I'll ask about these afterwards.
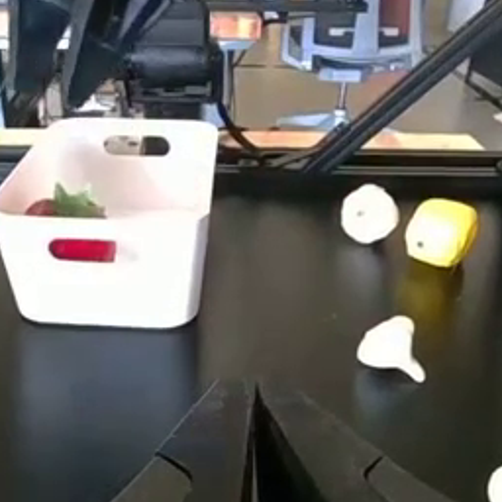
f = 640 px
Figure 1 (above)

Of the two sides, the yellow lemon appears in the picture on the right.
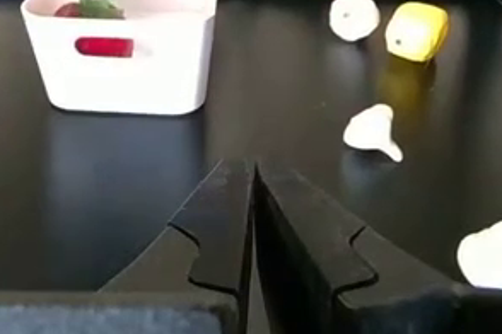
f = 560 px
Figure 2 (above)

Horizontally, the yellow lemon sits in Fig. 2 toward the right.
